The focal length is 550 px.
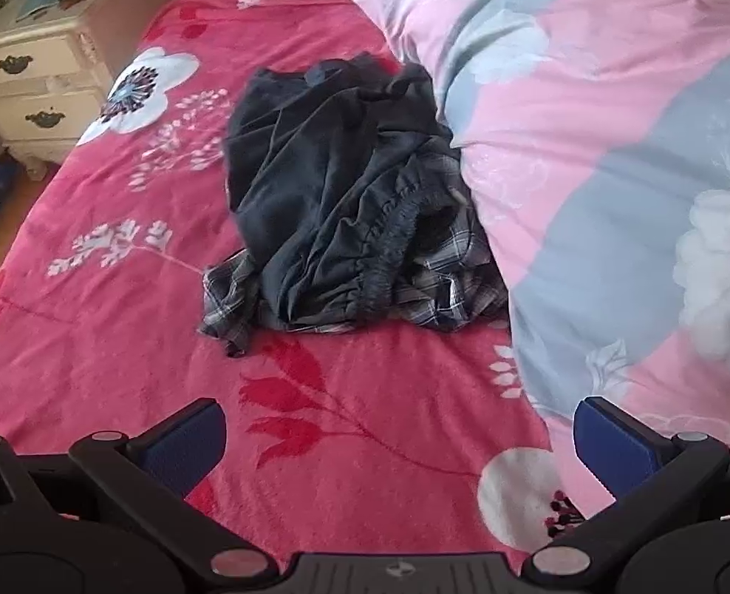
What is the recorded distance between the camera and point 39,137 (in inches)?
48.00

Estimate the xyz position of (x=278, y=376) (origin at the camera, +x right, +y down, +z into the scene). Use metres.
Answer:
(-0.084, 0.077, 0.527)

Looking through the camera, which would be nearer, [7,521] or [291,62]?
[7,521]

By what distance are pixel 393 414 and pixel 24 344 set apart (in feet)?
1.466

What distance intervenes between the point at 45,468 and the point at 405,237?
45.5 centimetres

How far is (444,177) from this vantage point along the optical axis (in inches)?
22.01

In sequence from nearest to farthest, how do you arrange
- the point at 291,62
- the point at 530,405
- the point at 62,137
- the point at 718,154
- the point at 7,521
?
the point at 7,521 < the point at 718,154 < the point at 530,405 < the point at 291,62 < the point at 62,137

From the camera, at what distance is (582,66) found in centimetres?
37.6

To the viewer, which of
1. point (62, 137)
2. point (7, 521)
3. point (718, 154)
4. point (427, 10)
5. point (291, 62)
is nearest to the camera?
point (7, 521)

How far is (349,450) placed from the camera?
0.481m

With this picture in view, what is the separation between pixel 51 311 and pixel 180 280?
0.585 feet

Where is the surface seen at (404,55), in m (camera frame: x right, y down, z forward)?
(0.049, -0.322, 0.688)

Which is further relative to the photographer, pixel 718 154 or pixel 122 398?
pixel 122 398

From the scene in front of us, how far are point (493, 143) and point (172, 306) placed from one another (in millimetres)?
374

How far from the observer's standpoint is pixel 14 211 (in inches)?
52.89

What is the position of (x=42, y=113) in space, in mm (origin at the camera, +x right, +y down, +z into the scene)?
(-795, -432, 1129)

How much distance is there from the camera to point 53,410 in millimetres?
529

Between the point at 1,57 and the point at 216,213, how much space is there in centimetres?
86.3

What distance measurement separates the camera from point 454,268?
513mm

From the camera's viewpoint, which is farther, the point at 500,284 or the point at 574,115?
the point at 500,284

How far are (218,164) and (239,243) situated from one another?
0.133 m

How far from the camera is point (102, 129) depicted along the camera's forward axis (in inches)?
29.70

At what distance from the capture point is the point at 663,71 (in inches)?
12.72
